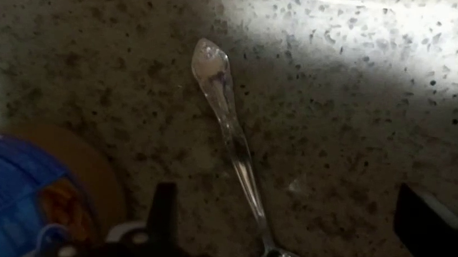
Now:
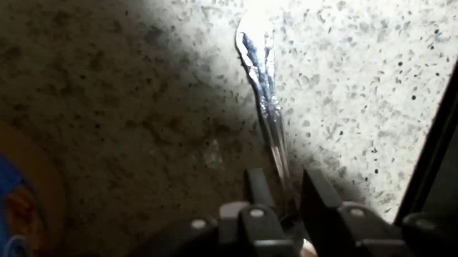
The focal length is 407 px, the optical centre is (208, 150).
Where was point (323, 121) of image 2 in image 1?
[343, 150]
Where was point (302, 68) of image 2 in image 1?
[312, 94]
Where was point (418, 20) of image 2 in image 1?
[451, 31]
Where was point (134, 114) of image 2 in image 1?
[143, 147]
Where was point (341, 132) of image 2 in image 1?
[365, 163]
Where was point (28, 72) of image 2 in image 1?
[47, 110]
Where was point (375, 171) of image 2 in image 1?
hidden
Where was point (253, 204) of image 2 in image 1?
on the gripper
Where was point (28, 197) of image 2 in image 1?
moved
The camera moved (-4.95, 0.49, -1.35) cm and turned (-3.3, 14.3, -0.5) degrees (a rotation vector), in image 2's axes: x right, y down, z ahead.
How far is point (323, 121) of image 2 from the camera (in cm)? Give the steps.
Same point in image 1: (343, 150)
Lens distortion: small
With the camera's turn undone = (343, 150) rotated by (3.3, -14.3, 0.5) degrees = (237, 128)
Parallax in x = 237 − 323 = -86 px
Pixels from centre = 237 − 208 = 29 px
Depth = (focal length × move right − pixels from centre × move ahead) / parallax = (407 × (-4.95) − 29 × (-1.35)) / (-86) = (-2014.65 − (-39.15)) / (-86) = -1975.5 / (-86) = 23.0 cm
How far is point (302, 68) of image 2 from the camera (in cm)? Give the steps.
Same point in image 1: (312, 94)
Lens distortion: small
With the camera's turn undone = (312, 94) rotated by (3.3, -14.3, 0.5) degrees = (209, 72)
Parallax in x = 209 − 302 = -93 px
Pixels from centre = 209 − 208 = 1 px
Depth = (focal length × move right − pixels from centre × move ahead) / parallax = (407 × (-4.95) − 1 × (-1.35)) / (-93) = (-2014.65 − (-1.35)) / (-93) = -2013.3 / (-93) = 21.6 cm
